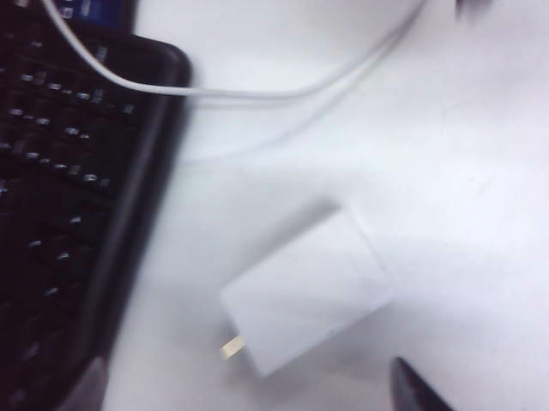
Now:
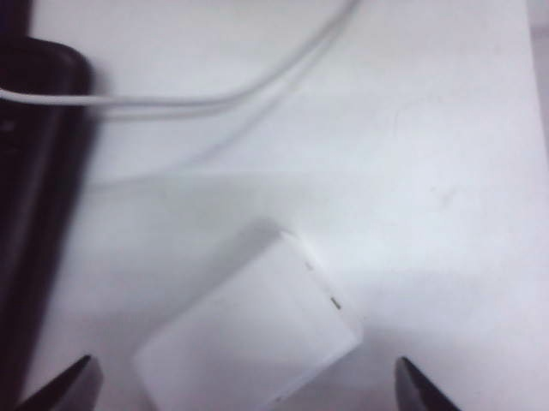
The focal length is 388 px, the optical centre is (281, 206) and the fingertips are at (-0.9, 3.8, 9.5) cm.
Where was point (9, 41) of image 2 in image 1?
[128, 40]
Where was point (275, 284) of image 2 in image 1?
[335, 245]
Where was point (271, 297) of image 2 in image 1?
[331, 254]
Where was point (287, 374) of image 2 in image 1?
[340, 314]
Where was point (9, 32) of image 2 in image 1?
[119, 30]
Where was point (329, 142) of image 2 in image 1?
[383, 135]
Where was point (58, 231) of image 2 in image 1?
[156, 198]
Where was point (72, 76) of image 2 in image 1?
[177, 70]
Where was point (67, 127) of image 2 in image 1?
[172, 111]
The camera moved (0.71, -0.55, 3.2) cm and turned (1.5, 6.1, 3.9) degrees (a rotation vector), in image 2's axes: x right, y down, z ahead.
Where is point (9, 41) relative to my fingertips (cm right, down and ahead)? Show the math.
In image 1: (128, 40)
Lens distortion: small
Corrected for the turn = (128, 40) rotated by (-1.5, -6.1, -3.9) degrees = (69, 56)
Shift in x = 69 − 9 = 60 px
Pixels from centre = 69 − 281 = -212 px
Depth = (focal length × move right − pixels from centre × move ahead) / shift = (388 × 0.71 − (-212) × 3.2) / 60 = (275.48 − (-678.4)) / 60 = 953.88 / 60 = 15.9 cm
Right of the camera = (x − centre x) × depth / focal length = (9 − 281) × 15.9 / 388 = -11.1 cm
Down from the camera = (y − centre y) × depth / focal length = (41 − 206) × 15.9 / 388 = -6.8 cm
From the fingertips = (right, down, depth) − fingertips = (-11.1, -6.8, 15.9) − (-0.9, 3.8, 9.5) = (-10.2, -10.6, 6.4) cm
Between the fingers? no
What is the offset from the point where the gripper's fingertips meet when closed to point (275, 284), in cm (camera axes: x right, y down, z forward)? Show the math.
In image 1: (335, 245)
Lens distortion: small
Corrected for the turn = (335, 245) rotated by (-1.5, -6.1, -3.9) degrees = (296, 253)
Shift in y = 253 − 284 = -31 px
Pixels from centre = 253 − 206 = 47 px
Depth = (focal length × move down − pixels from centre × move ahead) / shift = (388 × (-0.55) − 47 × 3.2) / (-31) = (-213.4 − 150.4) / (-31) = -363.8 / (-31) = 11.7 cm
Right of the camera = (x − centre x) × depth / focal length = (275 − 281) × 11.7 / 388 = -0.2 cm
Down from the camera = (y − centre y) × depth / focal length = (284 − 206) × 11.7 / 388 = 2.4 cm
From the fingertips = (right, down, depth) − fingertips = (-0.2, 2.4, 11.7) − (-0.9, 3.8, 9.5) = (0.7, -1.4, 2.2) cm
Between the fingers? no
